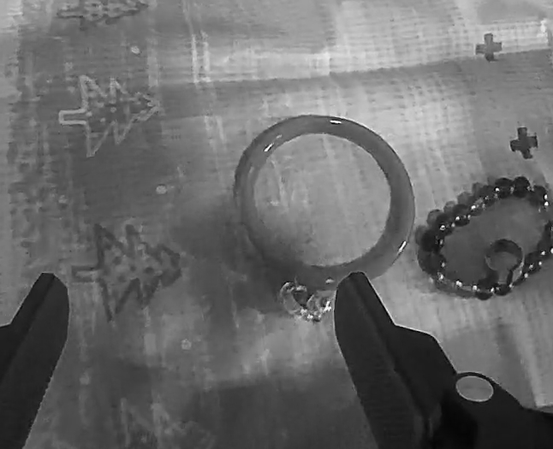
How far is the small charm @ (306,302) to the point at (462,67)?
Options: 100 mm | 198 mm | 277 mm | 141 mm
141 mm
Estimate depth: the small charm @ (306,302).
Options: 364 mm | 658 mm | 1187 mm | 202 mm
202 mm
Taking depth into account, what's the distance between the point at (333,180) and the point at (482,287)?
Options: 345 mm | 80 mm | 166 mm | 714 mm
80 mm
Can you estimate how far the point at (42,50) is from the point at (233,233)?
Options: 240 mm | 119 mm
119 mm
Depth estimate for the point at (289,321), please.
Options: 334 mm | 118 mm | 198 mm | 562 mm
198 mm
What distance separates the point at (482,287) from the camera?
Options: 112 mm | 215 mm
215 mm
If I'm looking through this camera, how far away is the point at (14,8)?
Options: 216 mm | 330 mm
216 mm
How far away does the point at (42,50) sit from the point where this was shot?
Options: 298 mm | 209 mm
209 mm
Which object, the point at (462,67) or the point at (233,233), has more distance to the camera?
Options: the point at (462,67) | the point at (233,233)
the point at (462,67)
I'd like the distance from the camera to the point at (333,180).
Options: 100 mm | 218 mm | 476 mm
218 mm
